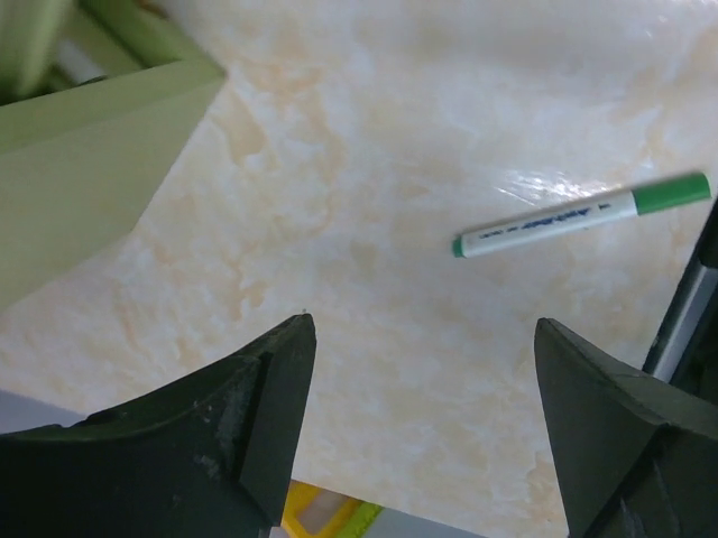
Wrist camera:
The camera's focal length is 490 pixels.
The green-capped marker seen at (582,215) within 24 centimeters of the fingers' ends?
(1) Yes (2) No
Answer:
1
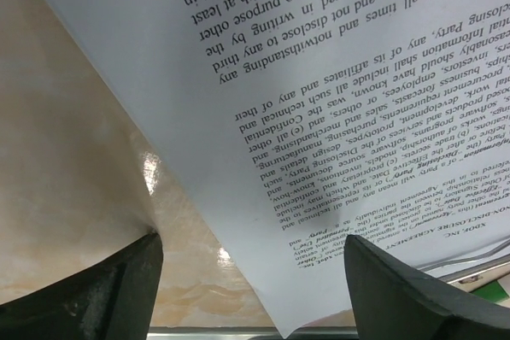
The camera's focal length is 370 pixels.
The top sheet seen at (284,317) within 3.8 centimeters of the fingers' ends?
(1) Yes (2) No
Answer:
2
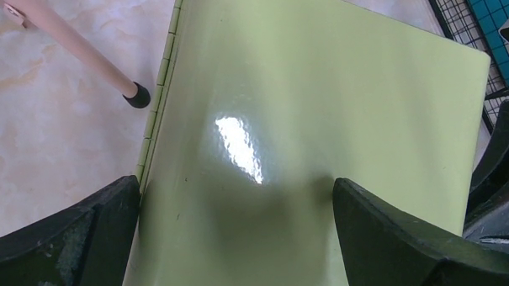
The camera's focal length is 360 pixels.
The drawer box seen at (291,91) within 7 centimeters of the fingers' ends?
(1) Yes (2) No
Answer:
1
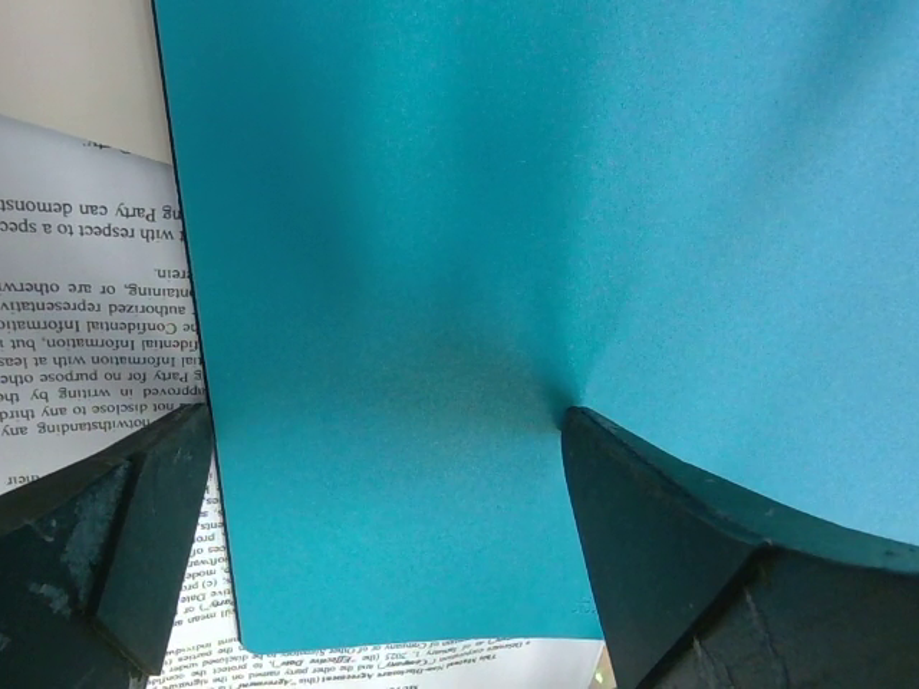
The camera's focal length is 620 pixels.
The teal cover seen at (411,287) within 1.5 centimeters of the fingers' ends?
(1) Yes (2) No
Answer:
2
